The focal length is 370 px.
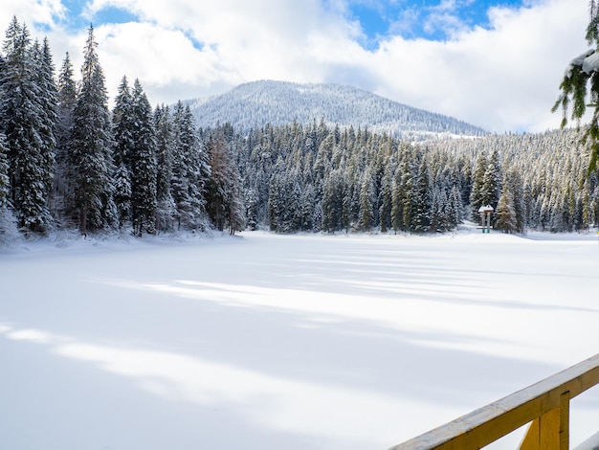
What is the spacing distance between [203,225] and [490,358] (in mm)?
36903

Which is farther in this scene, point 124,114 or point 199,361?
point 124,114

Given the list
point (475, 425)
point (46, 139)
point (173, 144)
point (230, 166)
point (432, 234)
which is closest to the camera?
point (475, 425)

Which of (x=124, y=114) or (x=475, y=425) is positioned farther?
(x=124, y=114)

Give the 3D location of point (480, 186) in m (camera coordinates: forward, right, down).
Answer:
(66.06, 32.05, -6.85)

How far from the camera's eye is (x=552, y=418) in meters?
1.81

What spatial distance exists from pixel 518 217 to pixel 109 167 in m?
63.9

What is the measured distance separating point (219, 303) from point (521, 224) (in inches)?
2765

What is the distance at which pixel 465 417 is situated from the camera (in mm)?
1458

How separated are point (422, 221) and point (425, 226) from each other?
0.99 metres

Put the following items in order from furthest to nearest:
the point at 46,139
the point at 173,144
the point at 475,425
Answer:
1. the point at 173,144
2. the point at 46,139
3. the point at 475,425

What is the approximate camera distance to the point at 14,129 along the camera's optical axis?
23.6 metres

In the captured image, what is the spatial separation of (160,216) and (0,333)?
2968cm

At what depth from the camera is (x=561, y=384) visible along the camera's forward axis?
1.78 meters

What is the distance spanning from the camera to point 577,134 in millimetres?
5309

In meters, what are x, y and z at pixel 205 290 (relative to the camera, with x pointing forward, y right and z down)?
(9.86, -2.49, 1.73)

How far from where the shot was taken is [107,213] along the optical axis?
2886 cm

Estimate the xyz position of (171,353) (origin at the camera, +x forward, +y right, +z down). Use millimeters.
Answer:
(5074, -1734, 1747)

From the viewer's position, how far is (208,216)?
43625 mm

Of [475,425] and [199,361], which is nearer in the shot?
[475,425]

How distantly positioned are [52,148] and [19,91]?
155 inches

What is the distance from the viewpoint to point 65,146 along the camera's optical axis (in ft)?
96.3

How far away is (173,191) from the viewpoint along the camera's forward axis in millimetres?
38031
